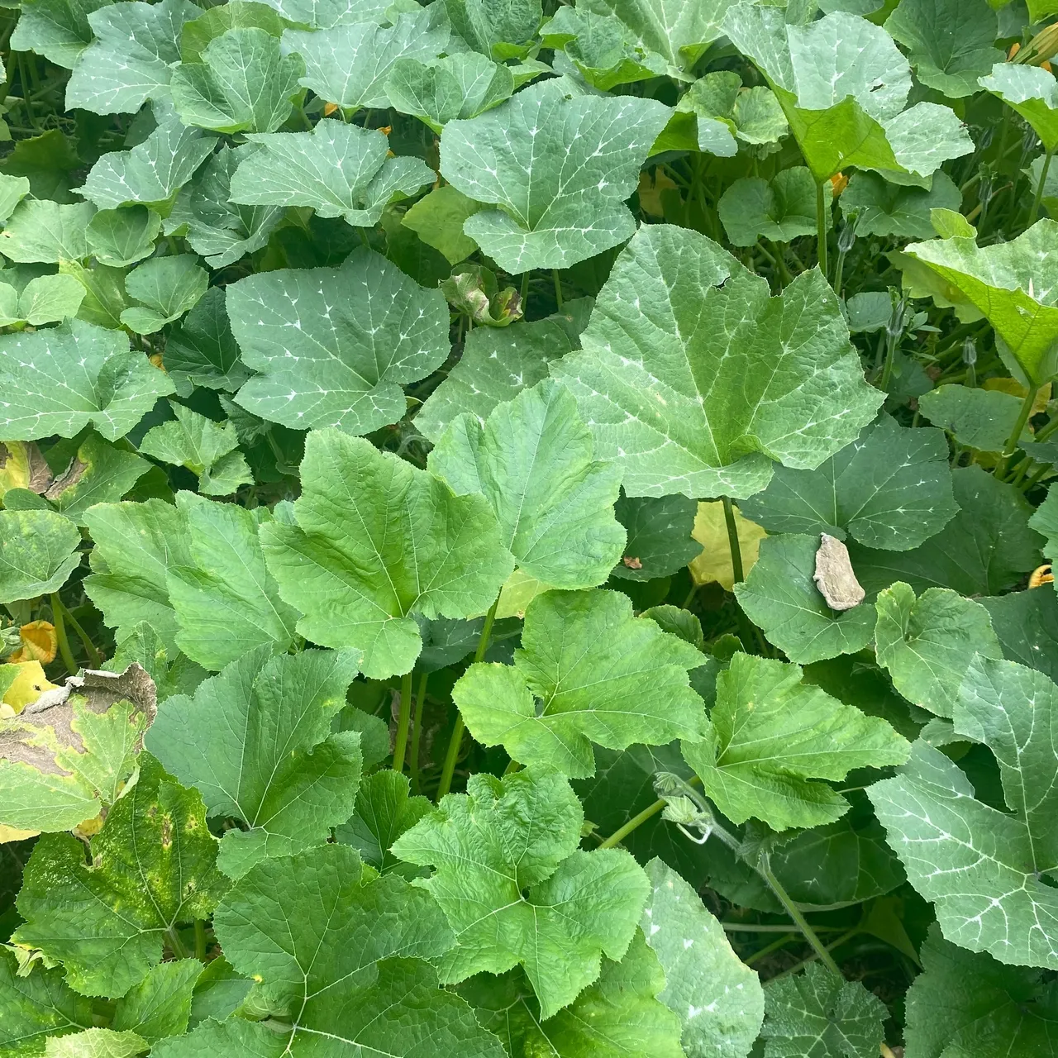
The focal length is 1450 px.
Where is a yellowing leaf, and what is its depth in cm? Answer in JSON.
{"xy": [721, 546], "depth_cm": 131.6}
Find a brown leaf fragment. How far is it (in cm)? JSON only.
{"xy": [837, 574], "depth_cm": 113.2}
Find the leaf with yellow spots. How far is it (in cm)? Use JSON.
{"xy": [123, 887], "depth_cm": 93.0}
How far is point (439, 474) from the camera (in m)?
1.024
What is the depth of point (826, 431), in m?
1.102
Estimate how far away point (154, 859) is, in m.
0.933
